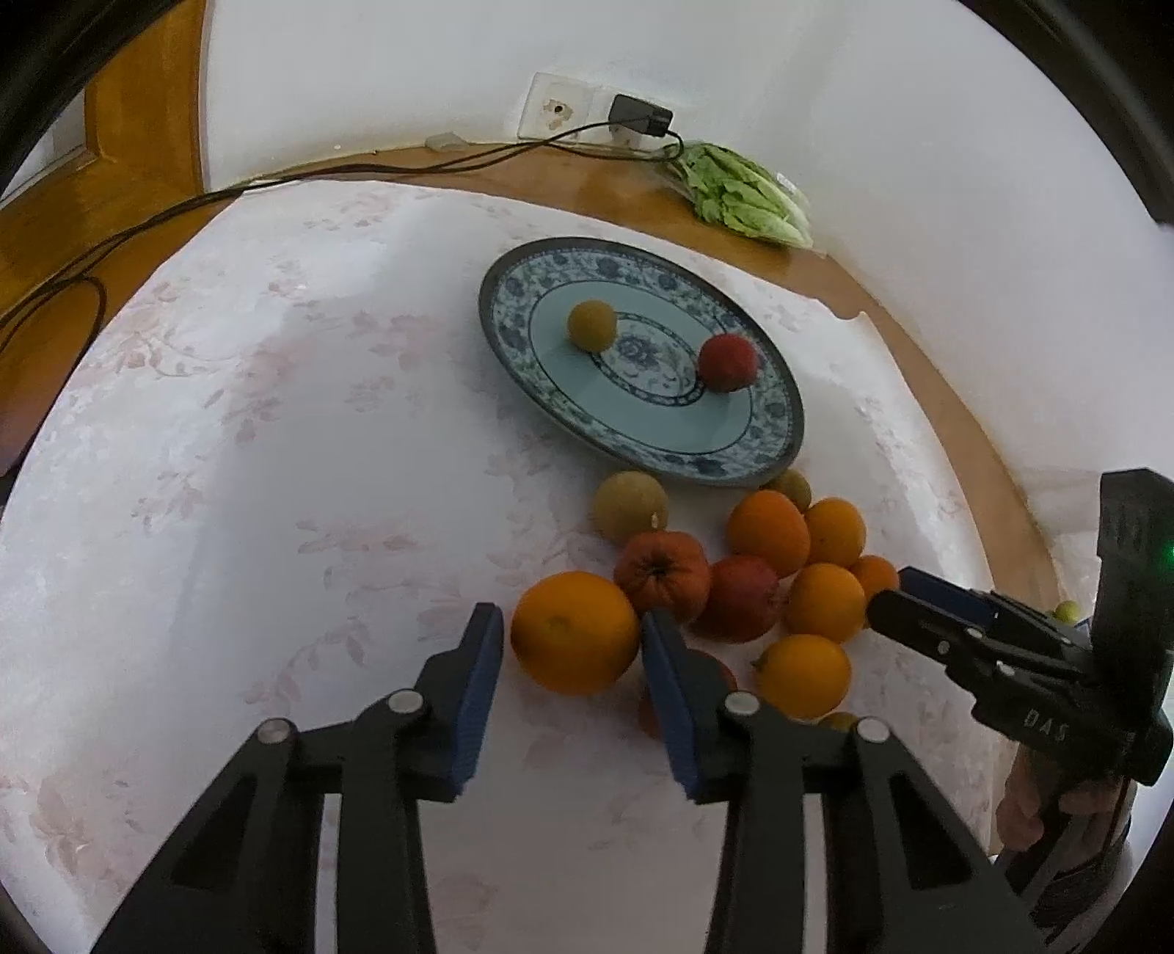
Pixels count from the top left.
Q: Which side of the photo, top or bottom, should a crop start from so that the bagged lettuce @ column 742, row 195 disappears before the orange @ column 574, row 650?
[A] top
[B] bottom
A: A
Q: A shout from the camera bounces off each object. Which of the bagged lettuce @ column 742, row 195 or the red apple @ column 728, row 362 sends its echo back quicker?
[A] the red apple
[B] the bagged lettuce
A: A
